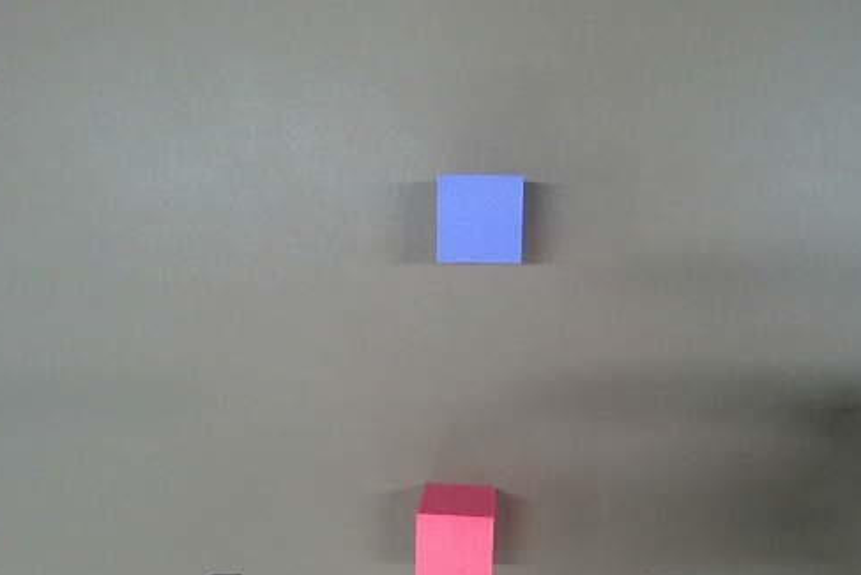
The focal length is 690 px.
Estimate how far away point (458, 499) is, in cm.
56.2
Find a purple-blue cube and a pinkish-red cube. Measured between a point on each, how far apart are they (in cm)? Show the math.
Purple-blue cube: at (478, 206), depth: about 48.0 cm
Pinkish-red cube: at (455, 512), depth: about 54.2 cm
Difference across the image: about 22.9 cm
Depth difference = 54.2 - 48.0 = 6.2 cm
Straight-line distance = sqrt(difference across the image^2 + depth difference^2) = sqrt(22.9^2 + 6.2^2) = 23.7 cm
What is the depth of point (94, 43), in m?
0.513
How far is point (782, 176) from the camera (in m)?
0.526
